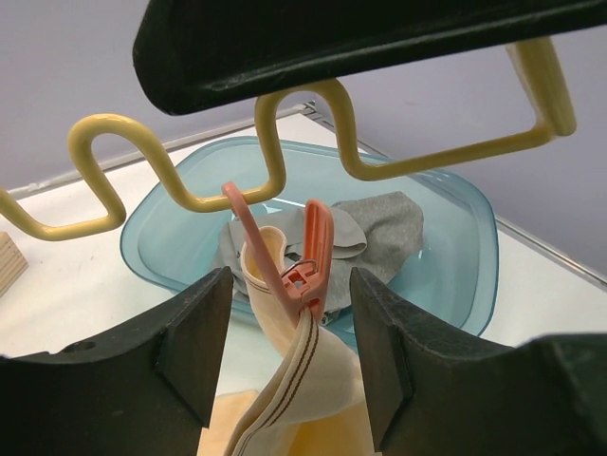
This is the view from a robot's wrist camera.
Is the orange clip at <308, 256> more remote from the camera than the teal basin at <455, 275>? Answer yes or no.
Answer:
No
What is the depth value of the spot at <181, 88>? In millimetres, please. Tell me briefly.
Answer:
Seen from the camera, the spot at <181, 88> lies at a depth of 66 millimetres.
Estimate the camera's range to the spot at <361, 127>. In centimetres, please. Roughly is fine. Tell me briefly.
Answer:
The spot at <361, 127> is at a depth of 74 centimetres.
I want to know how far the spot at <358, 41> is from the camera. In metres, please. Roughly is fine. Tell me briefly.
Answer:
Relative to the camera, the spot at <358, 41> sits at a depth of 0.06 metres.
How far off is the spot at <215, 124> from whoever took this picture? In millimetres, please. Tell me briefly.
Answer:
Along the camera's viewing axis, the spot at <215, 124> is 727 millimetres out.
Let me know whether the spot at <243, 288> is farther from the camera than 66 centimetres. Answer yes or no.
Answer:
No
